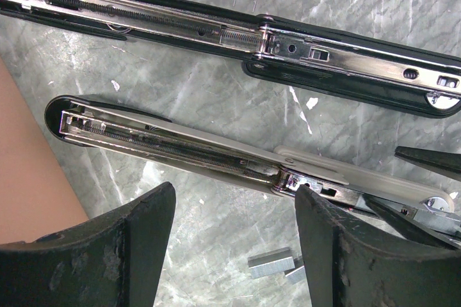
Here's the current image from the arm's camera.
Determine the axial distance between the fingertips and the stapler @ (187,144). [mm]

32

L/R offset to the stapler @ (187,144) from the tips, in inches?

left 1.2

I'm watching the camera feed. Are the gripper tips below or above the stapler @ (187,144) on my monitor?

below

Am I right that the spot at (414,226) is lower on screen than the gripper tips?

yes

